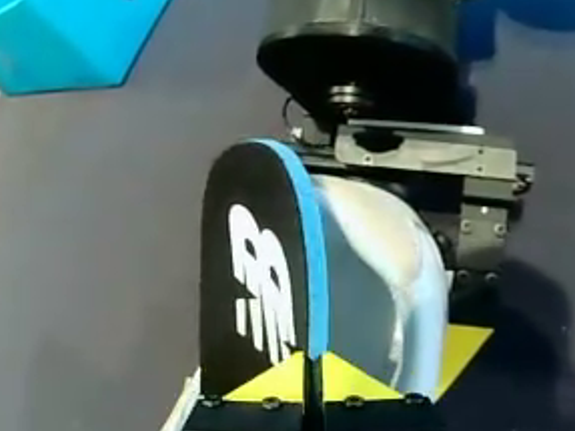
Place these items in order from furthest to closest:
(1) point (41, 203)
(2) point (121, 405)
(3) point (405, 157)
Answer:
(1) point (41, 203) > (2) point (121, 405) > (3) point (405, 157)

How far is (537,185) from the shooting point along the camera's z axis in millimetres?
204

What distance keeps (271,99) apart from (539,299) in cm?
22.1

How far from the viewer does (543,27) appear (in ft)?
0.757

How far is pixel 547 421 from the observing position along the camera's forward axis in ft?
0.534

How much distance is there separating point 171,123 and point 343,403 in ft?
0.957

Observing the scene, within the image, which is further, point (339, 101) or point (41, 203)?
point (41, 203)

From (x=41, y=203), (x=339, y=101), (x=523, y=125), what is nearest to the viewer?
(x=339, y=101)

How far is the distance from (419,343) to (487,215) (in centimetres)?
6.4

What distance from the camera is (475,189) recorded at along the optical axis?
15.1 centimetres

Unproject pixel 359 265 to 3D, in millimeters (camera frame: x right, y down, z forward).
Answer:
(20, 14, 118)

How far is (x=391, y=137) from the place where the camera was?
0.165 meters

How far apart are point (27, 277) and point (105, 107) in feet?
0.602

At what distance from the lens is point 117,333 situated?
0.930 ft

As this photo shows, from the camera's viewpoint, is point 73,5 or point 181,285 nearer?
point 181,285

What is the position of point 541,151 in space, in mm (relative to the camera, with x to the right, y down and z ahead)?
(145, -35, 208)

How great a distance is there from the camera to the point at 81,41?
328 mm

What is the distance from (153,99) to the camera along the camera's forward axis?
354mm

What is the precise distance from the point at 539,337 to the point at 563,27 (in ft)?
0.677

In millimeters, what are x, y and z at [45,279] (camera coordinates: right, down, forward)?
(-220, 60, 337)

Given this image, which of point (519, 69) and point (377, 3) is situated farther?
point (519, 69)

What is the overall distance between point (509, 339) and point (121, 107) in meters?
0.365

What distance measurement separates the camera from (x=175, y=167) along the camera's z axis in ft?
1.027
